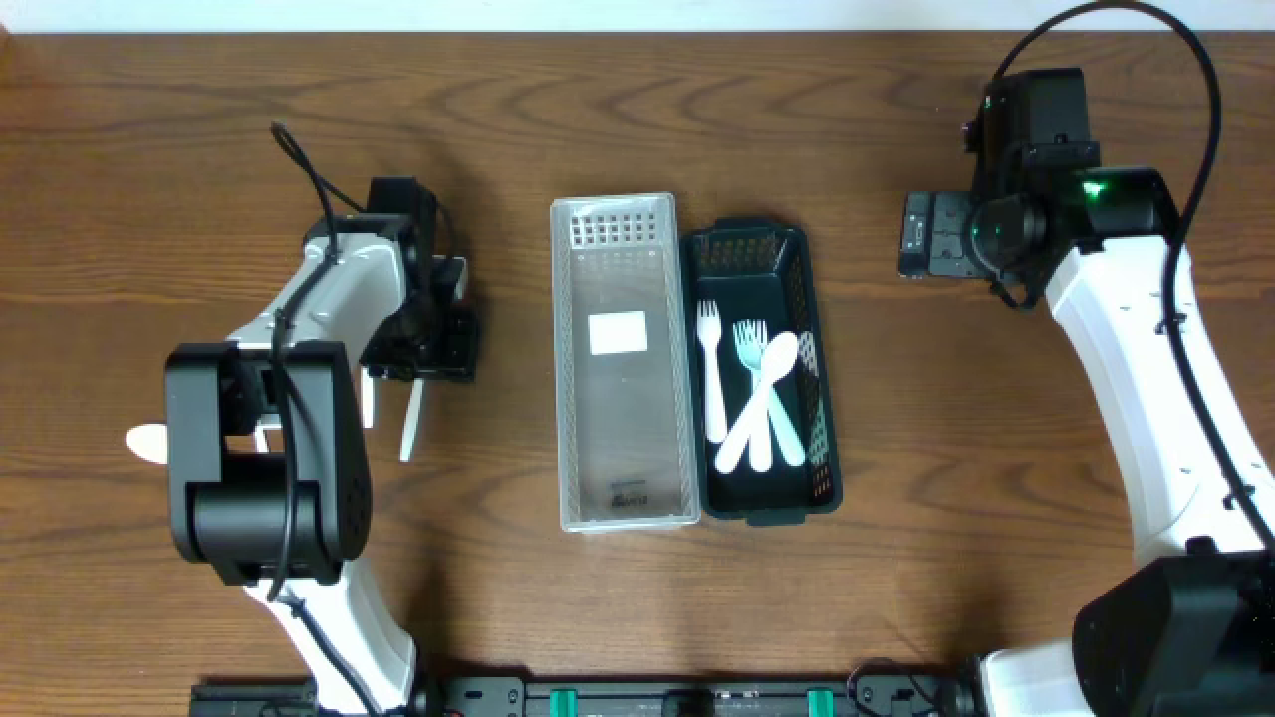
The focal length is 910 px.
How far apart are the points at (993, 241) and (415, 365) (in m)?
0.51
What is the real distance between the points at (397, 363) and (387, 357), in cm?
1.2
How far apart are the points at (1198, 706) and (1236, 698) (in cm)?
1.9
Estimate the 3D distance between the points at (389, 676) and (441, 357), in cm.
29.6
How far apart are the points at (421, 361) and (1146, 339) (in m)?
0.59
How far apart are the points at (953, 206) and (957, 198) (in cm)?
0.7
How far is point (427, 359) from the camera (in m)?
0.84
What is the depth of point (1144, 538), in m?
0.45
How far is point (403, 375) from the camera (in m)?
0.86
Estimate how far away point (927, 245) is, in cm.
72.3
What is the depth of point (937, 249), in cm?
70.3
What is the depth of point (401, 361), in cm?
84.4
